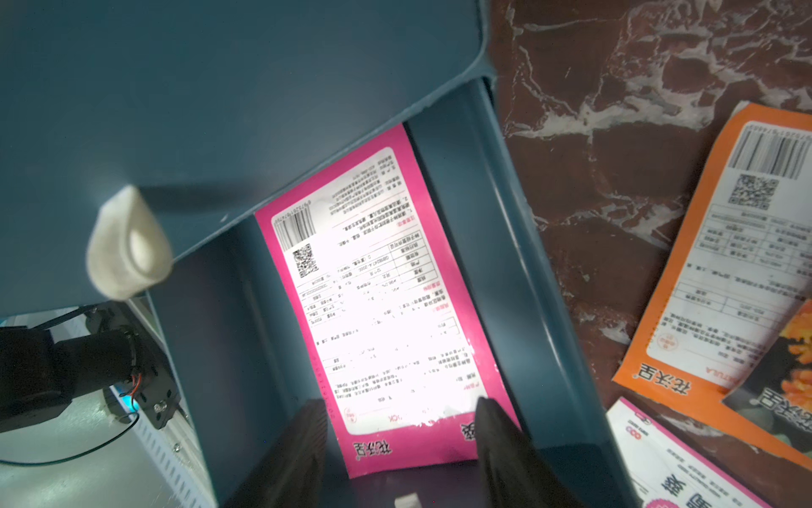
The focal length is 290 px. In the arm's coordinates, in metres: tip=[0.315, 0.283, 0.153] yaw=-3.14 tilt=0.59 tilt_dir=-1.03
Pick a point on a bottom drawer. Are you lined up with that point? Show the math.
Bottom drawer: at (224, 311)
Spot straight below the gripper: (438, 355)
Gap right in the picture ~ -0.126 m
Gap up in the picture ~ 0.018 m
Picture right, in the arm's axes = (cos(yaw), sin(yaw)) = (cos(-3.14), sin(-3.14)) = (-1.000, -0.002)
Picture up, in the arm's axes = (-sin(yaw), cos(yaw)) = (0.002, -1.000)
Move = gap right * picture right + gap up * picture up = -0.126 * (-1.000, -0.002) + 0.018 * (0.002, -1.000) = (0.126, -0.018) m
New position = tip + move = (0.315, 0.283) + (0.126, -0.018) = (0.441, 0.265) m
Length of the move = sqrt(0.126**2 + (-0.018)**2) = 0.127 m
Lined up (within 0.02 m)? 0.127 >= 0.02, so no
